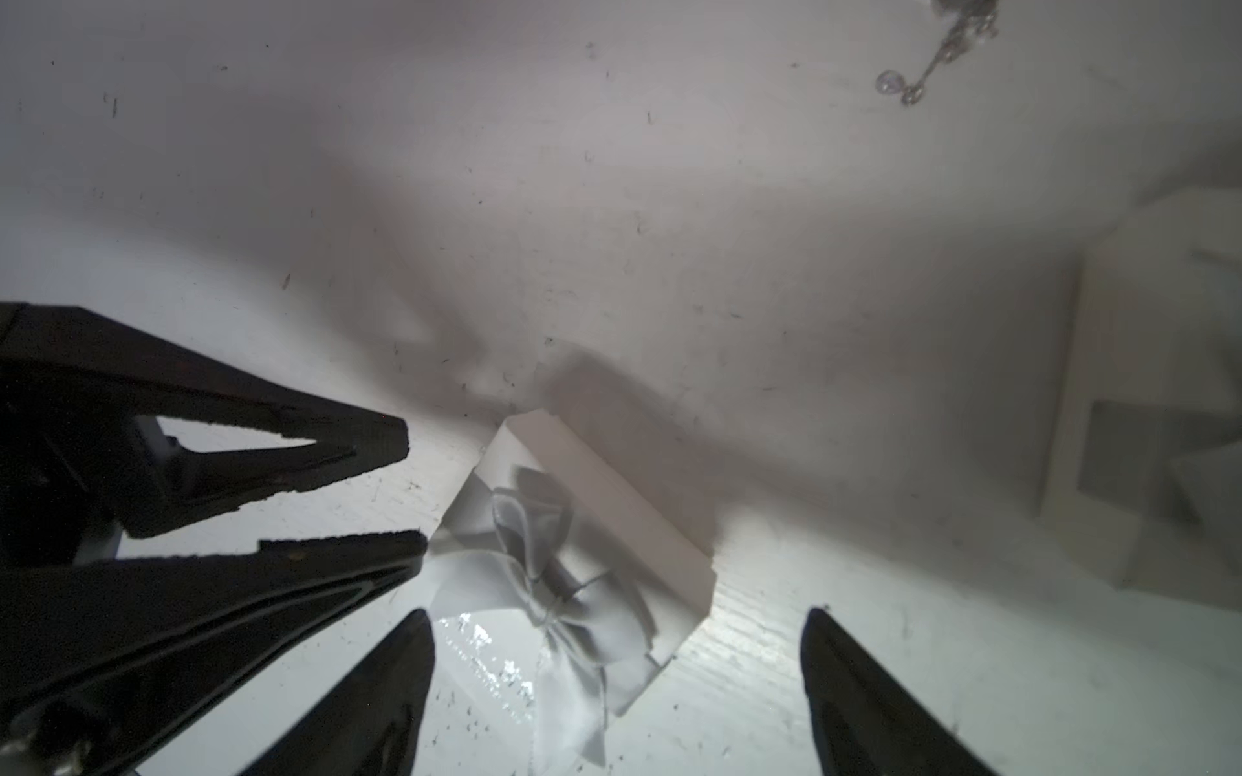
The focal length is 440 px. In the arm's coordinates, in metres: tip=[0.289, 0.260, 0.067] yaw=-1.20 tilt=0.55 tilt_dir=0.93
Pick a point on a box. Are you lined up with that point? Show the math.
Box: at (570, 538)
Going straight down, the gripper lands at: (644, 589)
Gap right in the picture ≈ -0.020 m
Gap up in the picture ≈ 0.011 m
Picture right, in the arm's axes = (cos(yaw), sin(yaw)) = (cos(-1.20), sin(-1.20)) = (0.362, -0.932)
Picture up, in the arm's axes = (-sin(yaw), cos(yaw)) = (0.932, 0.362)
Move = gap right × picture right + gap up × picture up = -0.020 × (0.362, -0.932) + 0.011 × (0.932, 0.362) = (0.003, 0.023) m
Target = tip + move = (0.289, 0.260) + (0.003, 0.023) = (0.292, 0.283) m
Length of the move = √(0.003² + 0.023²) = 0.023 m
Lined up (within 0.02 m)? 0.023 ≥ 0.02, so no
